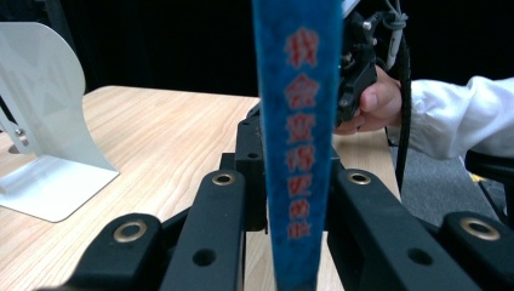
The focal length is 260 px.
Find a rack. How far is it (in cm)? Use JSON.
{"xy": [45, 176], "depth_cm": 32.4}
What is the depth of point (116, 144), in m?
0.384
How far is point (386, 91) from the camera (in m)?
0.253
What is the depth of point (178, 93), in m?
0.552
